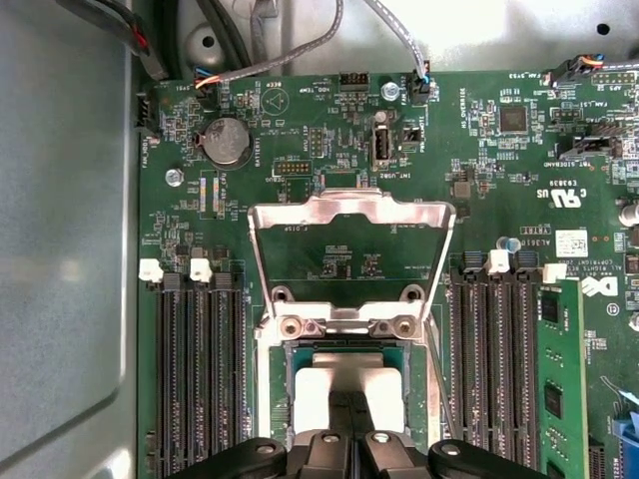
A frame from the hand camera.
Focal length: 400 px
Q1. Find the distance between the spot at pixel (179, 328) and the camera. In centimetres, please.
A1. 16.8 cm

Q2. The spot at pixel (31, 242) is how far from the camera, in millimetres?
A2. 115 mm

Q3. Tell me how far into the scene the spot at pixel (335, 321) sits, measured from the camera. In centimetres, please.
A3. 16.1 cm

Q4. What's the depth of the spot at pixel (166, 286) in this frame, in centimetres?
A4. 15.5 cm

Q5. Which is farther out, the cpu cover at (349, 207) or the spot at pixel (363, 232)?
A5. the spot at pixel (363, 232)

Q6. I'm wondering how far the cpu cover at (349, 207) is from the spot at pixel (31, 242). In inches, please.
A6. 3.7 in

